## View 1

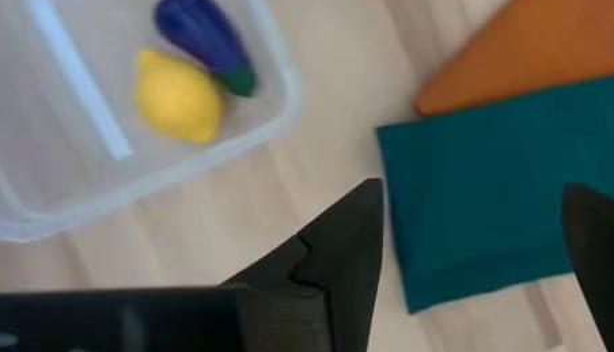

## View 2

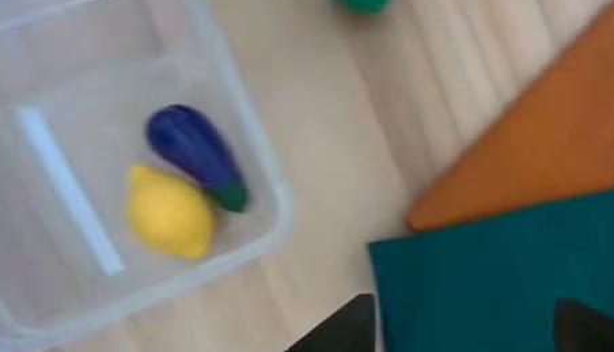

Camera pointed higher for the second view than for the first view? yes
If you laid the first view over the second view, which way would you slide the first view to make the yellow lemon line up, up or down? down
